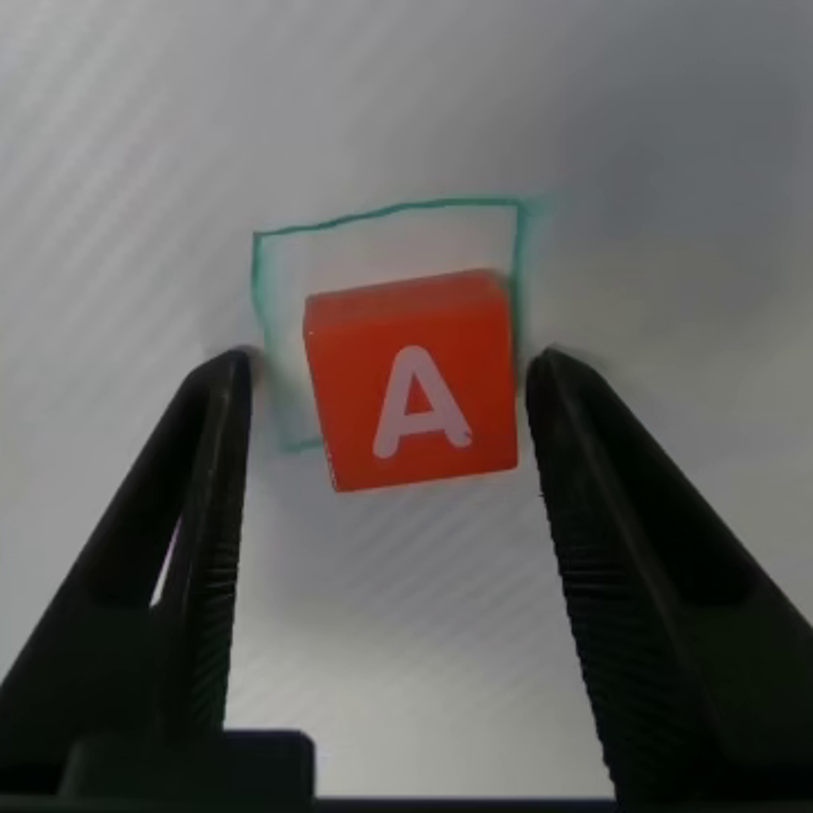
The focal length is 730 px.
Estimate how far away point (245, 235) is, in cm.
11.3
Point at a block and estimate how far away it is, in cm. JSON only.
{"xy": [409, 378], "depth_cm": 10.8}
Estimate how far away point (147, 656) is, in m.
0.07
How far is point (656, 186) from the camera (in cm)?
10.9
